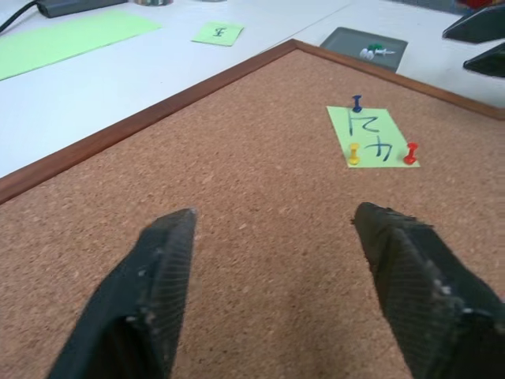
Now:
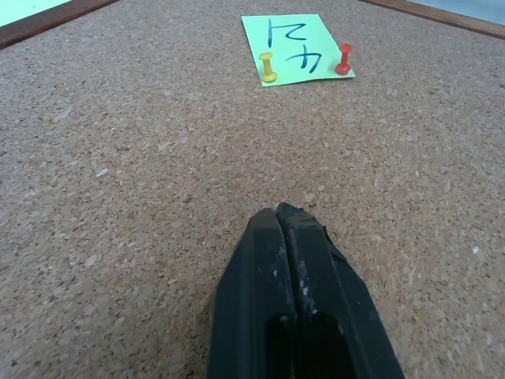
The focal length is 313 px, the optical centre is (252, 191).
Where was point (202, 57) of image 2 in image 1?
[300, 138]
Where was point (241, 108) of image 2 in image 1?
[334, 184]
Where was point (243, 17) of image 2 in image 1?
[328, 107]
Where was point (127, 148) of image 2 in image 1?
[256, 209]
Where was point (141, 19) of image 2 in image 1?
[250, 101]
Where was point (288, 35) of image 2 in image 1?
[364, 127]
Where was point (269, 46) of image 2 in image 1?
[350, 135]
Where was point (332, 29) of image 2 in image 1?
[399, 119]
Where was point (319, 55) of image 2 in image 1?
[390, 146]
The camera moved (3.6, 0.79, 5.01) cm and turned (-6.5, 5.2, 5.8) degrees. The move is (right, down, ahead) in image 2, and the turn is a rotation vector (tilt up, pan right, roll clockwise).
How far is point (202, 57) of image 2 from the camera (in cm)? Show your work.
In image 1: (300, 138)
Lens distortion: small
Without the rotation = (300, 138) rotated by (6.5, -5.2, -5.8) degrees = (265, 98)
Parallax in x = 265 - 202 = 63 px
Pixels from centre = 265 - 252 = 13 px
Depth = (focal length * move right - pixels from centre * move ahead) / parallax = (313 * 3.6 - 13 * 5.01) / 63 = (1126.8 - 65.13) / 63 = 1061.67 / 63 = 16.9 cm
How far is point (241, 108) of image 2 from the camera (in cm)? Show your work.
In image 1: (334, 184)
Lens distortion: small
Without the rotation = (334, 184) rotated by (6.5, -5.2, -5.8) degrees = (302, 142)
Parallax in x = 302 - 241 = 61 px
Pixels from centre = 302 - 252 = 50 px
Depth = (focal length * move right - pixels from centre * move ahead) / parallax = (313 * 3.6 - 50 * 5.01) / 61 = (1126.8 - 250.5) / 61 = 876.3 / 61 = 14.4 cm
